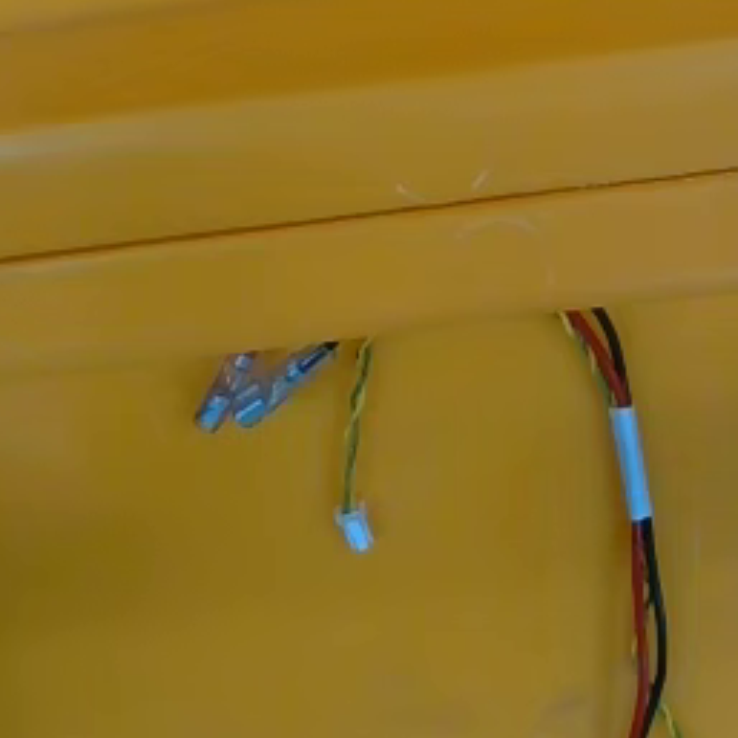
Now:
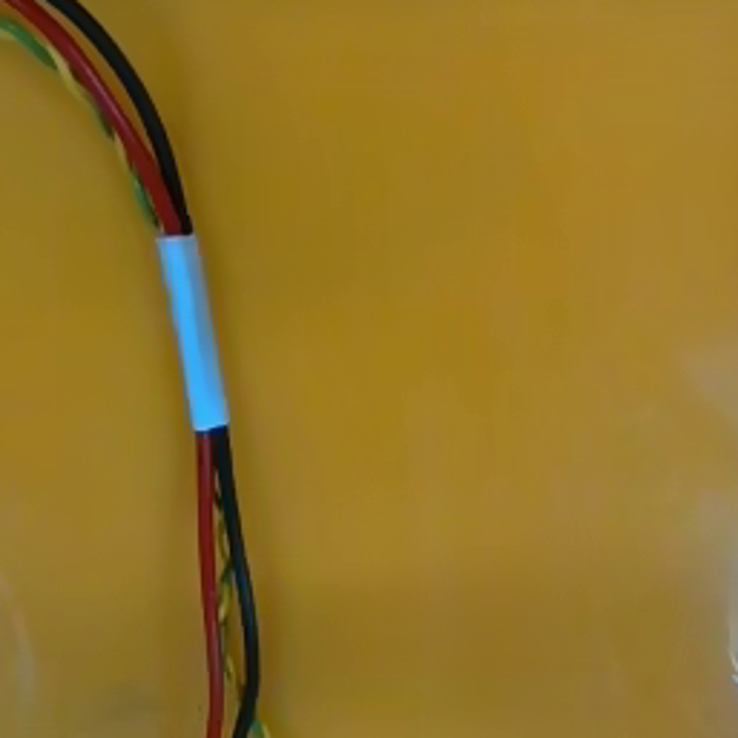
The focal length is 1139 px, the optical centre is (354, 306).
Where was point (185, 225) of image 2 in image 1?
[628, 399]
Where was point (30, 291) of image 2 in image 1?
[530, 445]
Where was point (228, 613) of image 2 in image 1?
[648, 633]
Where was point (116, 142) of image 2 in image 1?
[590, 354]
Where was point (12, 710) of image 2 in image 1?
[500, 709]
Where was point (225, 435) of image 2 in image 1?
[650, 522]
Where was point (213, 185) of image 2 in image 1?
[645, 374]
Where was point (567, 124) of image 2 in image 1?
out of view
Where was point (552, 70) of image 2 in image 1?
out of view
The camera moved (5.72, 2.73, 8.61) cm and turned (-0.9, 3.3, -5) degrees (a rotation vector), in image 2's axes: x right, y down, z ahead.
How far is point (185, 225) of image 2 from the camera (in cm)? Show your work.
In image 1: (628, 399)
Lens distortion: small
Without the rotation = (628, 399) rotated by (0.9, -3.3, 5) degrees = (551, 400)
Disparity in x = 551 - 185 = 366 px
Pixels from centre = 551 - 354 = 197 px
Depth = (focal length · move right - pixels from centre · move ahead) / disparity = (1139 · 5.72 - 197 · 8.61) / 366 = (6515.08 - 1696.17) / 366 = 4818.91 / 366 = 13.2 cm
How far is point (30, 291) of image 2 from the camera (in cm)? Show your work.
In image 1: (530, 445)
Lens distortion: small
Without the rotation = (530, 445) rotated by (0.9, -3.3, 5) degrees = (451, 438)
Disparity in x = 451 - 30 = 421 px
Pixels from centre = 451 - 354 = 97 px
Depth = (focal length · move right - pixels from centre · move ahead) / disparity = (1139 · 5.72 - 97 · 8.61) / 421 = (6515.08 - 835.17) / 421 = 5679.91 / 421 = 13.5 cm
